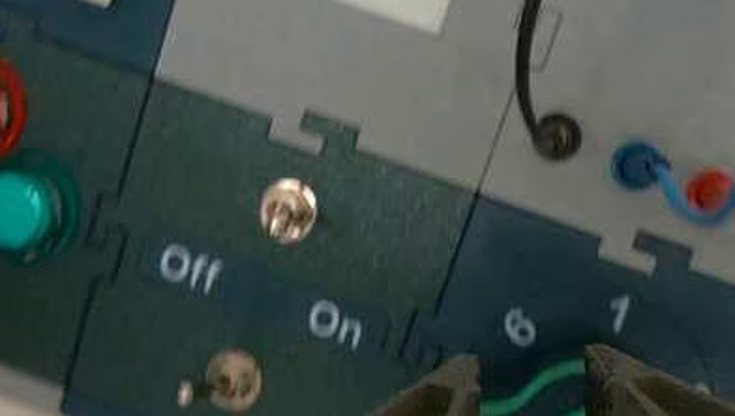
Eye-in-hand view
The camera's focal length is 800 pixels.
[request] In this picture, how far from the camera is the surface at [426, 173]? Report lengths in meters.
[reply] Its depth is about 0.224 m.
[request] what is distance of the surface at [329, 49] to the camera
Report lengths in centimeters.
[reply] Depth: 22.8 cm.
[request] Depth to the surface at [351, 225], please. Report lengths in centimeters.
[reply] About 23.0 cm.
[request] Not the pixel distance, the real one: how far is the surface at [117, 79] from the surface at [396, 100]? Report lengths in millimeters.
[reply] Around 81 mm.
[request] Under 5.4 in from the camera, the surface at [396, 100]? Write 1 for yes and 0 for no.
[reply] 0
